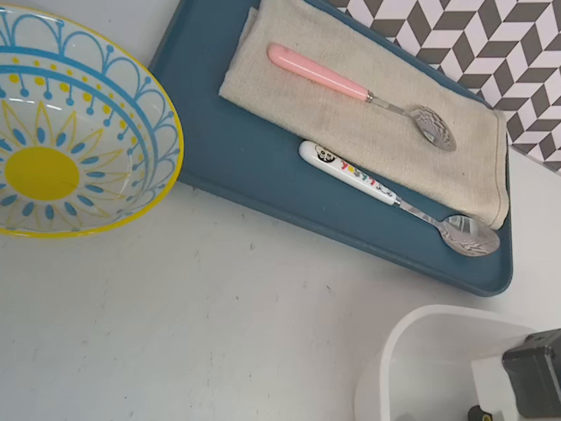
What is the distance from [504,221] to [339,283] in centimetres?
19.9

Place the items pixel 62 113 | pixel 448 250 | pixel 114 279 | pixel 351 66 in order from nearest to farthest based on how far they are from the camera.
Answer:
1. pixel 114 279
2. pixel 62 113
3. pixel 448 250
4. pixel 351 66

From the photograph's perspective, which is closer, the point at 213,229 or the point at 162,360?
the point at 162,360

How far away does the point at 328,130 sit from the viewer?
38.0cm

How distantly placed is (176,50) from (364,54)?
161mm

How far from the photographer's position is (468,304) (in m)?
0.371

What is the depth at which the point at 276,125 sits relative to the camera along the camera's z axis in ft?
1.249

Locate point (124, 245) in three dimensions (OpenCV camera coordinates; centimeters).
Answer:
(-9.0, 2.3, 30.5)

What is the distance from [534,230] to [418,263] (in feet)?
0.642

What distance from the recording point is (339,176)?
0.366 metres

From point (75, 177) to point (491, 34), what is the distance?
366 mm

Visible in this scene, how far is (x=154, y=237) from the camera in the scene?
313 millimetres

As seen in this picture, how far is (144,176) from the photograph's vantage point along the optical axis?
29.3 cm

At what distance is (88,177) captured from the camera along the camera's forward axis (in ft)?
1.006

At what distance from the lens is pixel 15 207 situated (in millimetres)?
287

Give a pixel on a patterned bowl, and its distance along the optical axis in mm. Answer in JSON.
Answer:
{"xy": [9, 122], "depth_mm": 308}

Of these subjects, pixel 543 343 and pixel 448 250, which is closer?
pixel 543 343

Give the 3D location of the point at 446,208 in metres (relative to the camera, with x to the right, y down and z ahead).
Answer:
(0.160, -0.002, 0.410)
